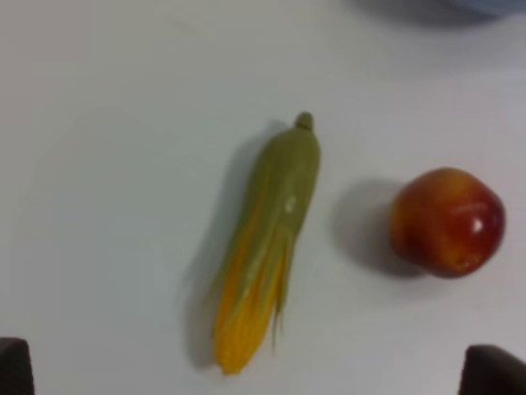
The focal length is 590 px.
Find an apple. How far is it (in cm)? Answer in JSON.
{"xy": [447, 217], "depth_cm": 38.5}
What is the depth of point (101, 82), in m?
0.459
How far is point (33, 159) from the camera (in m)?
0.445
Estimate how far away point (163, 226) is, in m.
0.447
